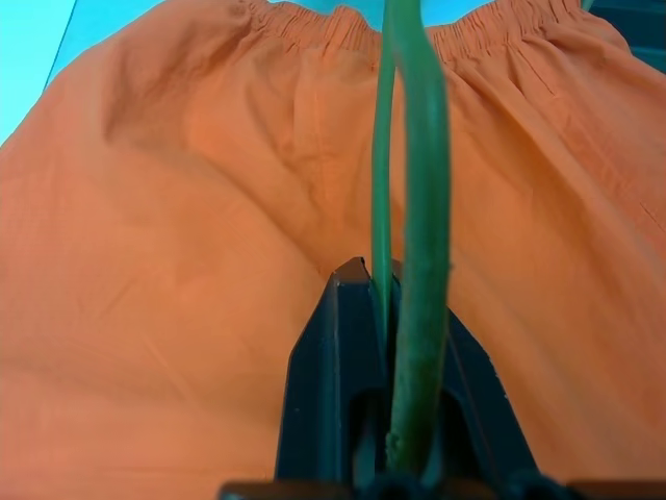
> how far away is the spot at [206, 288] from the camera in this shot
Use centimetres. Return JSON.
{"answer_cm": 18.5}
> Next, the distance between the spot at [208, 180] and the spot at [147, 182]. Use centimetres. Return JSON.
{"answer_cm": 2.7}
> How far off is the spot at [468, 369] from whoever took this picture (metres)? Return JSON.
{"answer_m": 0.065}
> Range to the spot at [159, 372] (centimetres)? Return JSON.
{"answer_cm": 17.2}
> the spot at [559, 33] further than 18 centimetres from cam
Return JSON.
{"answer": true}
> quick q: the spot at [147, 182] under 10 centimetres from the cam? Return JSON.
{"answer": false}
